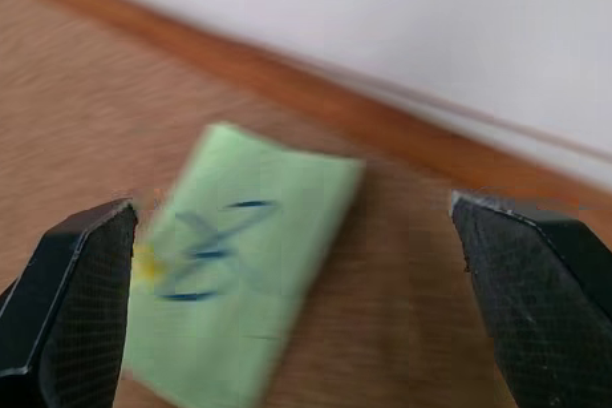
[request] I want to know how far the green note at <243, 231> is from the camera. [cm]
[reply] 14.6cm.
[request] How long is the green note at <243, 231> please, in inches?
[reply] 3.1in.
